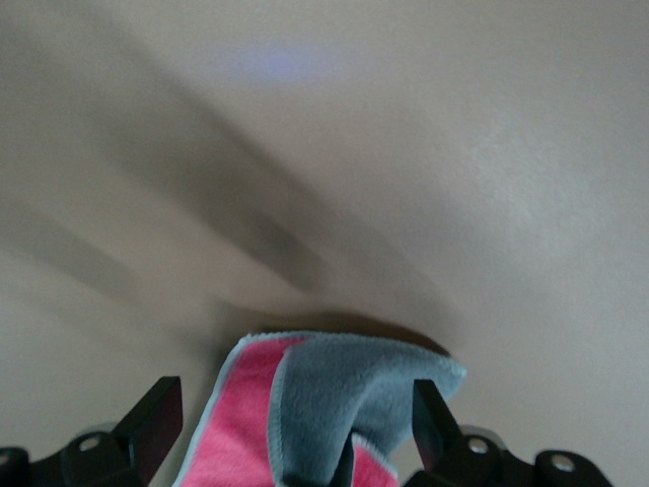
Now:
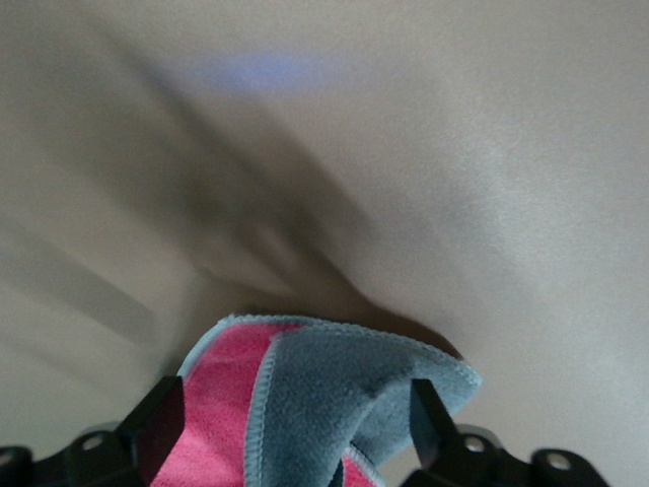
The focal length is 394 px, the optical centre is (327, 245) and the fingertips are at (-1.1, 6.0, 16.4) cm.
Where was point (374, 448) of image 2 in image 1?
[383, 438]
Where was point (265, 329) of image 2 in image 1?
[277, 344]
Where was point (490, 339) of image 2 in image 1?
[470, 336]
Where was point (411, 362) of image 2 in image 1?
[395, 359]
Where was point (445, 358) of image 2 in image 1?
[428, 354]
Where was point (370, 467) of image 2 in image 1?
[381, 455]
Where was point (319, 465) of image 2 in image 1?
[326, 446]
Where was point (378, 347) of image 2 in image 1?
[368, 349]
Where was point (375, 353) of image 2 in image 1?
[365, 354]
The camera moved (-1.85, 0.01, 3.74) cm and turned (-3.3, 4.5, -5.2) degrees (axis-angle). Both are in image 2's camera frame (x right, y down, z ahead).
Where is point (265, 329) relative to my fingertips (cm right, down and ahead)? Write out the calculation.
Match in image 1: (277, 344)
Lens distortion: small
Corrected for the turn = (277, 344) rotated by (3.3, -4.5, 5.2) degrees = (238, 315)
Parallax in x = 238 - 265 = -27 px
Pixels from centre = 238 - 327 = -89 px
Depth = (focal length * move right - pixels from centre * move ahead) / parallax = (394 * (-1.85) - (-89) * 3.74) / (-27) = (-728.9 - (-332.86)) / (-27) = -396.04 / (-27) = 14.7 cm
Right of the camera = (x - centre x) * depth / focal length = (265 - 327) * 14.7 / 394 = -2.3 cm
Down from the camera = (y - centre y) * depth / focal length = (329 - 245) * 14.7 / 394 = 3.1 cm
Offset = (right, down, depth) - fingertips = (-2.3, 3.1, 14.7) - (-1.1, 6.0, 16.4) = (-1.2, -2.9, -1.7) cm
Between the fingers? no
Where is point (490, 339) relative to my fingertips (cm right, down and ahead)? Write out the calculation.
Match in image 1: (470, 336)
Lens distortion: small
Corrected for the turn = (470, 336) rotated by (3.3, -4.5, 5.2) degrees = (427, 321)
Parallax in x = 427 - 490 = -63 px
Pixels from centre = 427 - 327 = 100 px
Depth = (focal length * move right - pixels from centre * move ahead) / parallax = (394 * (-1.85) - 100 * 3.74) / (-63) = (-728.9 - 374) / (-63) = -1102.9 / (-63) = 17.5 cm
Right of the camera = (x - centre x) * depth / focal length = (490 - 327) * 17.5 / 394 = 7.2 cm
Down from the camera = (y - centre y) * depth / focal length = (339 - 245) * 17.5 / 394 = 4.2 cm
Offset = (right, down, depth) - fingertips = (7.2, 4.2, 17.5) - (-1.1, 6.0, 16.4) = (8.3, -1.8, 1.1) cm
Between the fingers? no
